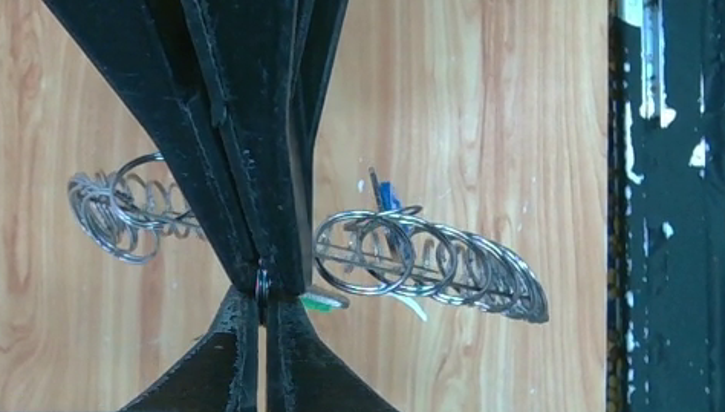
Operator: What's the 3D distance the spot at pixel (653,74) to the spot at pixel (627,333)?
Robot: approx. 145 millimetres
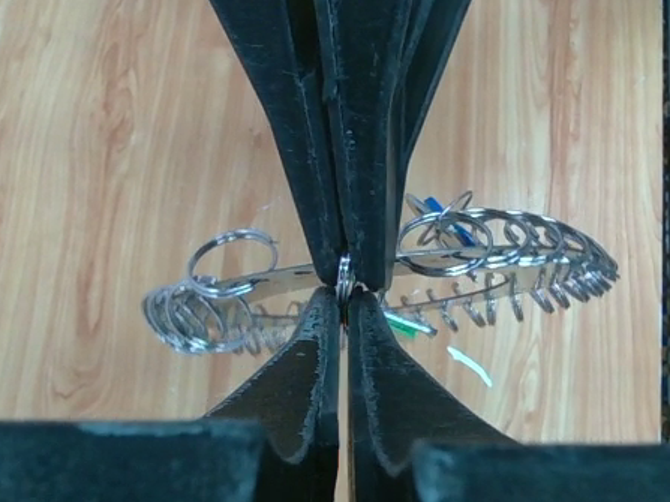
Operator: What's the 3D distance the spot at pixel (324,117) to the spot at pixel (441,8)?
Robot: approx. 50 millimetres
